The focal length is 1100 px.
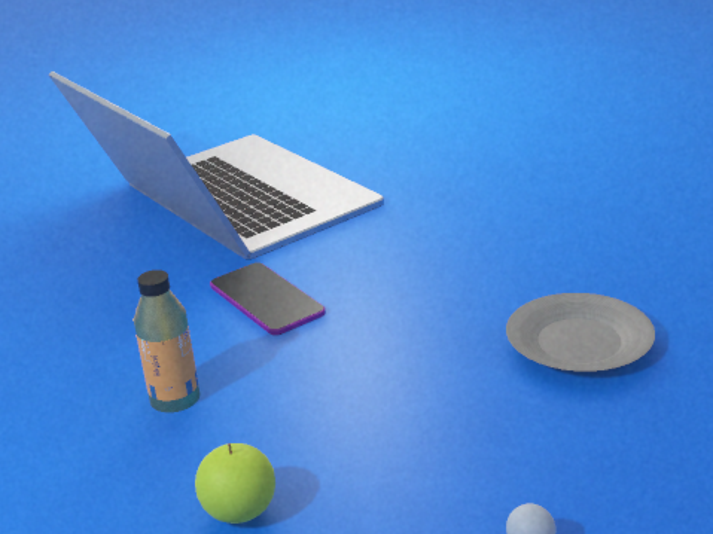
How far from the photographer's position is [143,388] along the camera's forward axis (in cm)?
115.1

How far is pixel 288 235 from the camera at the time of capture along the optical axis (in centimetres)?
140.7

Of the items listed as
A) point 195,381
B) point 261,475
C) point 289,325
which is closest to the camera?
point 261,475

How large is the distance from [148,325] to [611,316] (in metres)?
0.49

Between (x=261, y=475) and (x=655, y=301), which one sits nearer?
(x=261, y=475)

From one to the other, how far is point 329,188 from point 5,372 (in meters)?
0.53

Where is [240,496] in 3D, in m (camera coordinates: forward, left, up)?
(0.925, 0.098, -0.193)

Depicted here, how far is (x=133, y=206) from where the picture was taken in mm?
1549

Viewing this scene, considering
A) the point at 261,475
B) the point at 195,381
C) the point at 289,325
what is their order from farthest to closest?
the point at 289,325
the point at 195,381
the point at 261,475

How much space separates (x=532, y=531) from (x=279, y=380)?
35.7 cm

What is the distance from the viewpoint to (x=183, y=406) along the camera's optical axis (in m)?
1.11

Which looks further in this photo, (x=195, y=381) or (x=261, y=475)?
(x=195, y=381)

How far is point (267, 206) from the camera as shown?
148.6cm

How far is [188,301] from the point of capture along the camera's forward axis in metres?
1.30

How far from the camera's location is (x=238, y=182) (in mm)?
1562

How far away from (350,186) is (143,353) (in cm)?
52.1

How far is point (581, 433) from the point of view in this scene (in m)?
1.04

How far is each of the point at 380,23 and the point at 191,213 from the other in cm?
93.5

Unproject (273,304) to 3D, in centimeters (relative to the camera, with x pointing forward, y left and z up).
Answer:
(126.8, 9.6, -4.3)

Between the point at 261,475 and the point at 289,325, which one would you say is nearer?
the point at 261,475

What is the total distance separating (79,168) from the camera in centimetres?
168.1

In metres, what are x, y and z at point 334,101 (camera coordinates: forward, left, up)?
(1.851, 0.038, 0.278)

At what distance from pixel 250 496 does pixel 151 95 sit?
1.17 m
